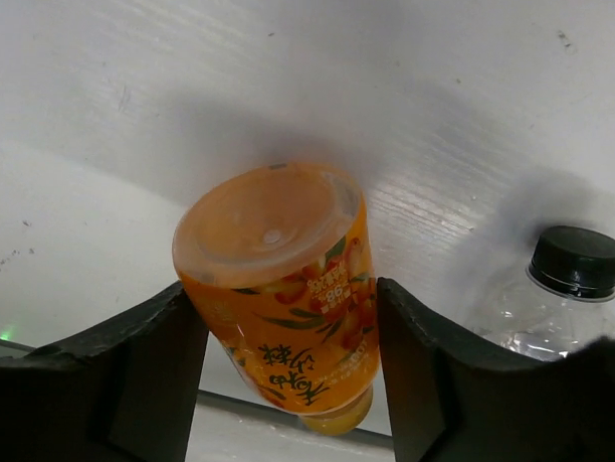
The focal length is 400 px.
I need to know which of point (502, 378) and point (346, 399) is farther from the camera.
Point (346, 399)
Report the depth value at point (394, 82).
13.4 centimetres
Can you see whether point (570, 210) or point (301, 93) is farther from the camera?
Point (570, 210)
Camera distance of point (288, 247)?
11.1 centimetres
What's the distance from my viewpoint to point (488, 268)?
18.1 centimetres
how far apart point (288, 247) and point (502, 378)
7.0 centimetres
